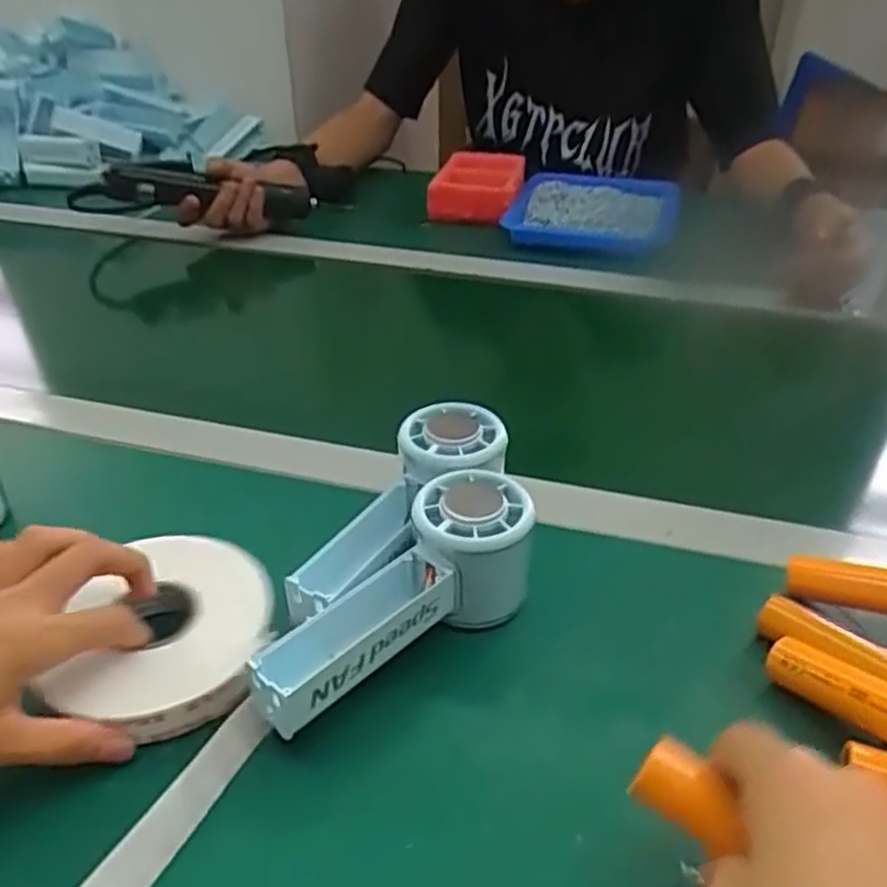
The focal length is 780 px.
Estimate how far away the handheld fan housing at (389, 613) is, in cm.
35.4
